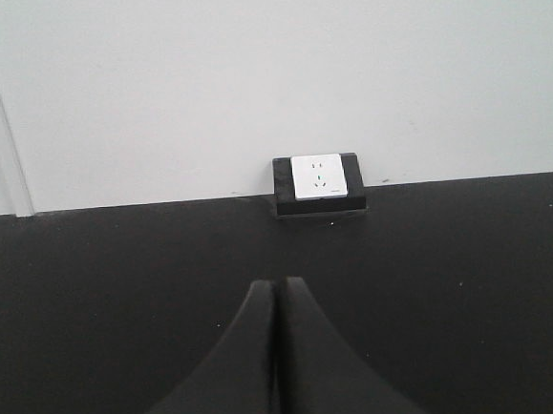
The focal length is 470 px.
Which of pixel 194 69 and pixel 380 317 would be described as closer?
pixel 380 317

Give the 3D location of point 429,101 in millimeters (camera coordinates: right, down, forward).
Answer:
(255, -177, 782)

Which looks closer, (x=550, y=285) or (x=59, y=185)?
(x=550, y=285)

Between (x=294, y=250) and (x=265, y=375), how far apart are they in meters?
0.588

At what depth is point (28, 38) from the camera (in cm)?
69.7

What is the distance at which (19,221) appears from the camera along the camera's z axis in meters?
0.793

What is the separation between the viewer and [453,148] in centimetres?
82.2

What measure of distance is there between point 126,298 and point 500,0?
2.272 ft

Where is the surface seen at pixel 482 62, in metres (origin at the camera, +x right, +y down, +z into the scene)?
(0.333, -0.234, 0.758)

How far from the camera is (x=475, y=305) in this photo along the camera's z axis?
0.533 metres

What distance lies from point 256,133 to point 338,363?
728 mm

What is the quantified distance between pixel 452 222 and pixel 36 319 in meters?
0.574

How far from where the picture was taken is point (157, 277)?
0.622 m

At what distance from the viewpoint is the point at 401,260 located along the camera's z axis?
0.624 meters

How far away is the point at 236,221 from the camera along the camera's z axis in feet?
2.461

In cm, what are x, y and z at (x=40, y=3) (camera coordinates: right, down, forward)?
(-34.2, -29.6, 67.6)

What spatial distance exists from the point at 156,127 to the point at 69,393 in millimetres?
445

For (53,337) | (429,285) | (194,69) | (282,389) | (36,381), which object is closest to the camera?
(282,389)

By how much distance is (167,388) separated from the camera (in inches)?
17.85

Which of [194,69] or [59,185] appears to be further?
[59,185]

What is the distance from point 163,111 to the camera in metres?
0.763

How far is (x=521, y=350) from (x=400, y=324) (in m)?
0.116

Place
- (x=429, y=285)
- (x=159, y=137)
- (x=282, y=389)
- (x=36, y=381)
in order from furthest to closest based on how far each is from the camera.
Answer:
(x=159, y=137), (x=429, y=285), (x=36, y=381), (x=282, y=389)
